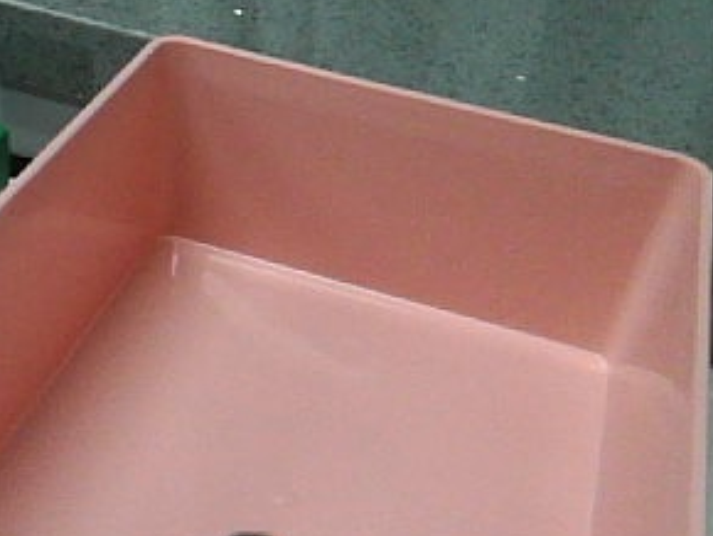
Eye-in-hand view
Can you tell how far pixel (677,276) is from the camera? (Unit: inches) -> The camera is 19in from pixel (677,276).
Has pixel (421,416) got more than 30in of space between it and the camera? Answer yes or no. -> No
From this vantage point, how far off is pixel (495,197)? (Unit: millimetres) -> I'd estimate 531mm.
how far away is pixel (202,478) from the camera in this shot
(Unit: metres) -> I'd estimate 0.45m.
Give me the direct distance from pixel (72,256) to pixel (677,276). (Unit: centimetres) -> 23cm
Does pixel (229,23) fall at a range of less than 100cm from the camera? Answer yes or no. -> Yes
